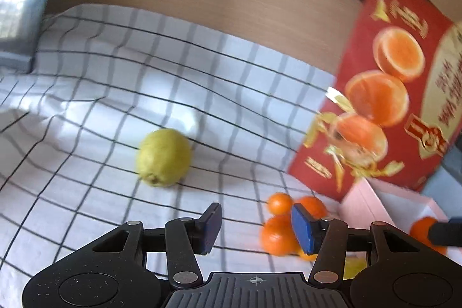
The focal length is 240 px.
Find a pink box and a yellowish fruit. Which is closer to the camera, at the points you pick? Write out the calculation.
Pink box: pixel (372, 199), depth: about 26.6 cm
Yellowish fruit: pixel (163, 159), depth: about 21.7 cm
Compare the depths: 21.7 < 26.6
Answer: yellowish fruit
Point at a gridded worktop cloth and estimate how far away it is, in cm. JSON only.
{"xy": [115, 75], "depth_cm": 25.9}
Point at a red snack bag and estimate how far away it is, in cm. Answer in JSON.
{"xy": [402, 97], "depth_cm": 27.3}
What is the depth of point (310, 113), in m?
0.379
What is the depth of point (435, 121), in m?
0.280
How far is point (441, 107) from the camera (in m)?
0.271
